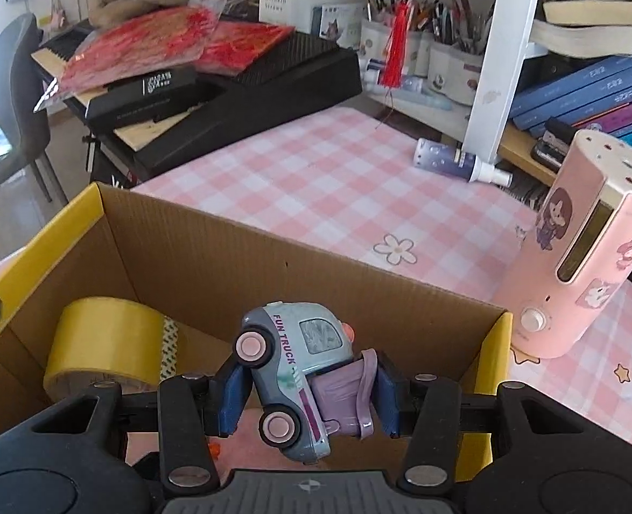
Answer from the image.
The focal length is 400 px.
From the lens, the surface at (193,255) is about 22 cm away.
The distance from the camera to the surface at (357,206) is 40 cm.
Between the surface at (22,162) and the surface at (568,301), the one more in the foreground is the surface at (568,301).
